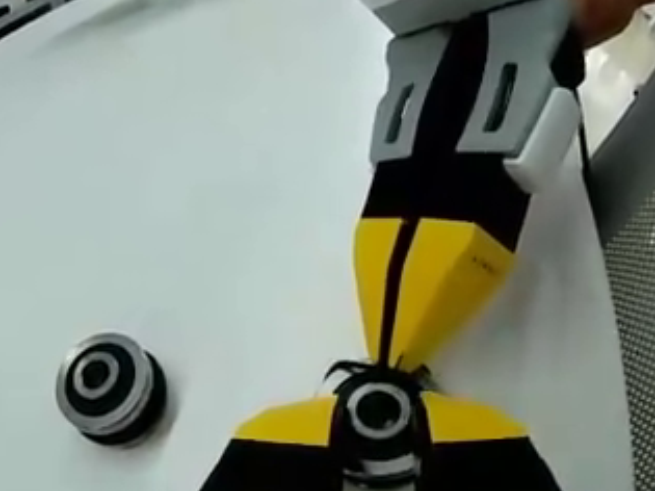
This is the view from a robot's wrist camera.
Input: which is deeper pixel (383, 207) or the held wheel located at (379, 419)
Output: pixel (383, 207)
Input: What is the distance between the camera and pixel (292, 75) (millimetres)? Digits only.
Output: 346
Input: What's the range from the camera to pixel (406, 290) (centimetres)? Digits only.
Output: 13
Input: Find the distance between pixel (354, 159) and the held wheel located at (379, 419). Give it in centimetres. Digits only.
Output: 16
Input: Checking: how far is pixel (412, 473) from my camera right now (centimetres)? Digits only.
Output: 12
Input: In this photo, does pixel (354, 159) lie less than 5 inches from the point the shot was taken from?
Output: no
